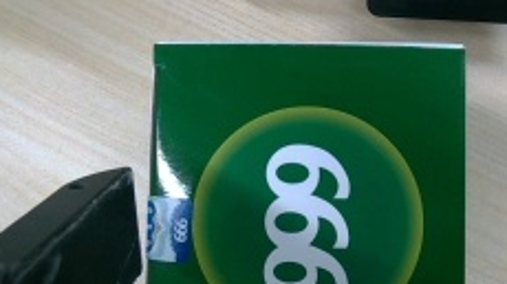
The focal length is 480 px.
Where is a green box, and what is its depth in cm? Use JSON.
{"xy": [307, 201], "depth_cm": 11.1}
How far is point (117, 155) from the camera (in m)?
0.19
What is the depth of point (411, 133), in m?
0.11
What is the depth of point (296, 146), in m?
0.11
